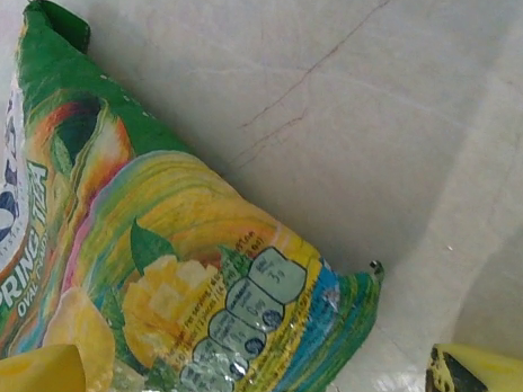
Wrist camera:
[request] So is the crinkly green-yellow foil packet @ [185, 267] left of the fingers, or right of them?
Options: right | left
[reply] left
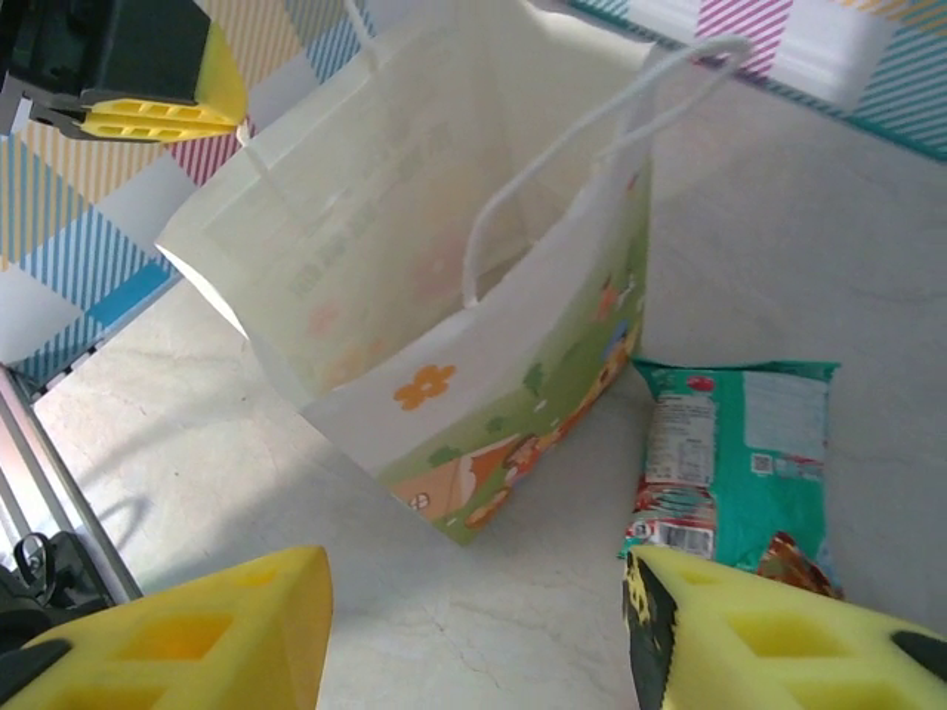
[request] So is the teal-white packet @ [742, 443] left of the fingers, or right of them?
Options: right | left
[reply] right
